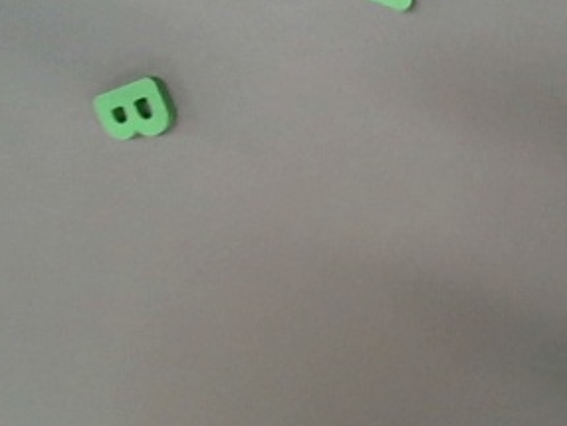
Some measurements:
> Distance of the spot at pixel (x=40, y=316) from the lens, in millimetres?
around 421 mm
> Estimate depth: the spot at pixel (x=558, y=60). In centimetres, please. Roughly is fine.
around 32 cm
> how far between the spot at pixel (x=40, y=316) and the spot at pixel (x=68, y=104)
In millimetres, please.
around 116 mm
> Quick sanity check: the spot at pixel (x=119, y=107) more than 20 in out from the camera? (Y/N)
N
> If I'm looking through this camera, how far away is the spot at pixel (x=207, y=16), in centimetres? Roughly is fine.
around 35 cm
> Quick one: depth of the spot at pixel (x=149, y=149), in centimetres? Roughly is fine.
around 38 cm
